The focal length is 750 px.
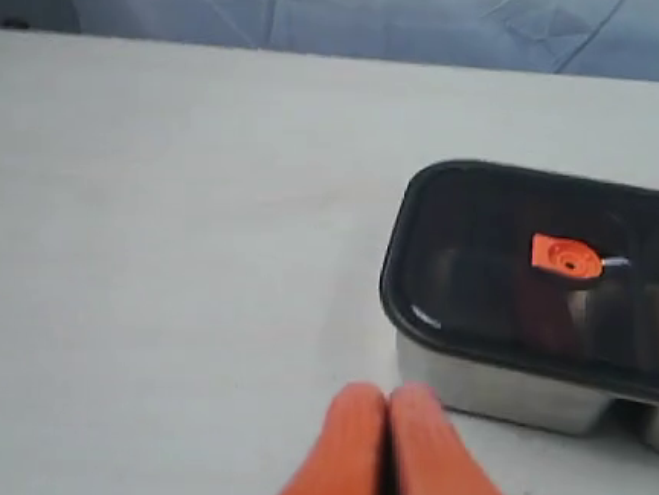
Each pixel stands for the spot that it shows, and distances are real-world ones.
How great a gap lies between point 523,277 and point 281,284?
15.2 cm

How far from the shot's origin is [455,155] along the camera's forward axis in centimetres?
56.0

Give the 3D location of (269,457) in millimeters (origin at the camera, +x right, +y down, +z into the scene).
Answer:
(-29, 100, 363)

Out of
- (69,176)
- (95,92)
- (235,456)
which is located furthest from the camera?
(95,92)

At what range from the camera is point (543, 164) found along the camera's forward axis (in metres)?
0.555

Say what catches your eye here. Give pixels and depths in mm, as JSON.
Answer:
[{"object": "lid", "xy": [610, 294], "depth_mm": 358}]

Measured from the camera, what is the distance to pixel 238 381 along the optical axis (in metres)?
0.397

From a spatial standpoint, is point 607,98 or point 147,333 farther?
point 607,98

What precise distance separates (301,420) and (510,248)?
137mm

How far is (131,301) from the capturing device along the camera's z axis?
0.439m

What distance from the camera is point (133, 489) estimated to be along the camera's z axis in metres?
0.350

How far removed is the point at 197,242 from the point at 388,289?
167 millimetres

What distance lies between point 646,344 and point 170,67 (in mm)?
455

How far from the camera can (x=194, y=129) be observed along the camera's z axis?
0.574 m

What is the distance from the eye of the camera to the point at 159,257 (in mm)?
467

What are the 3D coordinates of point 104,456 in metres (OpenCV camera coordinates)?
(-0.105, 0.098, 0.363)

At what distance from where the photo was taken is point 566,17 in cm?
69.6

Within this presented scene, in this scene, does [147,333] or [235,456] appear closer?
[235,456]
